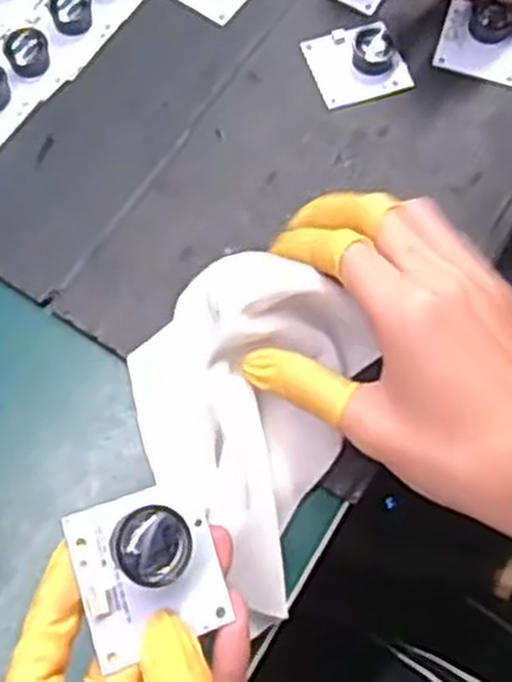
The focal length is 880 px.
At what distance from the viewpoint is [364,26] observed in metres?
0.447

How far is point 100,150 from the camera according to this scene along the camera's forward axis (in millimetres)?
427

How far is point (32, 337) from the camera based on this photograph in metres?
0.397

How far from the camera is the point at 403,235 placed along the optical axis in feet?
1.133

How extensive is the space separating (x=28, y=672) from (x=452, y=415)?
6.35 inches

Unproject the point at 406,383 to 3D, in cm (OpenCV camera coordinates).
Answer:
(5.5, 1.5, 32.8)

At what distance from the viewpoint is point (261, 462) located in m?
0.358

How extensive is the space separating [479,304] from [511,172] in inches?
5.22

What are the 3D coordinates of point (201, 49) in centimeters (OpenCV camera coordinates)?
(-2.9, -15.4, 45.2)

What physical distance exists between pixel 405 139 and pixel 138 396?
18.6cm

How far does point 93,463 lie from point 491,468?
0.536 feet

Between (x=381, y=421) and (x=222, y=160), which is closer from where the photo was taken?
(x=381, y=421)

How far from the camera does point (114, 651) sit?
0.887 feet

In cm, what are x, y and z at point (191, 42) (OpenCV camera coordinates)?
(-3.4, -15.8, 45.2)

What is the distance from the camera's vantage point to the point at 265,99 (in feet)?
1.459

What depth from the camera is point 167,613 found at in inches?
10.79

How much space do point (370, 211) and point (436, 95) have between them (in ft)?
0.420

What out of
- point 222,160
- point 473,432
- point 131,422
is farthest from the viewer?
point 222,160

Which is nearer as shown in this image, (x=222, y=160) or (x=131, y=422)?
(x=131, y=422)

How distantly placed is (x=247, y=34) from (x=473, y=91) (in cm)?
12.2

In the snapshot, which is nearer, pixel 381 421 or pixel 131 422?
pixel 381 421

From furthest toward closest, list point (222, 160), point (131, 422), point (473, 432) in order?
1. point (222, 160)
2. point (131, 422)
3. point (473, 432)

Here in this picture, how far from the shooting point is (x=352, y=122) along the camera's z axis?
0.442m
